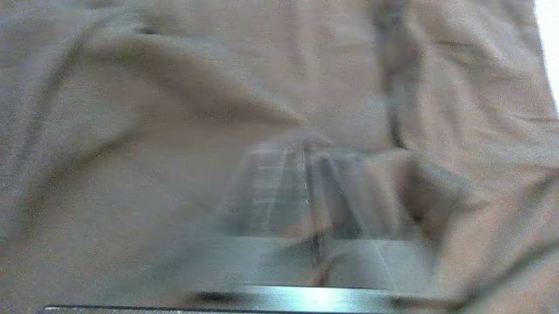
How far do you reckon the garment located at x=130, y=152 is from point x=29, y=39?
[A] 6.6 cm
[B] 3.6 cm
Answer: [A]
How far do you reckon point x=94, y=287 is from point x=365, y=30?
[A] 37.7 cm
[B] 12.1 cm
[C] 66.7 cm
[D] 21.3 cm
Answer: [D]
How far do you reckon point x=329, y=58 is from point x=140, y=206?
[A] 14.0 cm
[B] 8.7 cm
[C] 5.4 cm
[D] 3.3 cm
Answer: [A]
